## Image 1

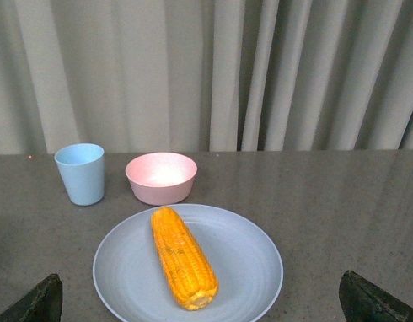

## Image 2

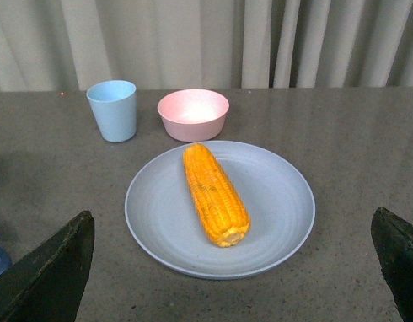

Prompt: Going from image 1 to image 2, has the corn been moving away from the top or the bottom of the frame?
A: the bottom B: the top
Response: A

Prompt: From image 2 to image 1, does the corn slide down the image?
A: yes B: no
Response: A

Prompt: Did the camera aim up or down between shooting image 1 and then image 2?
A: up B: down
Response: B

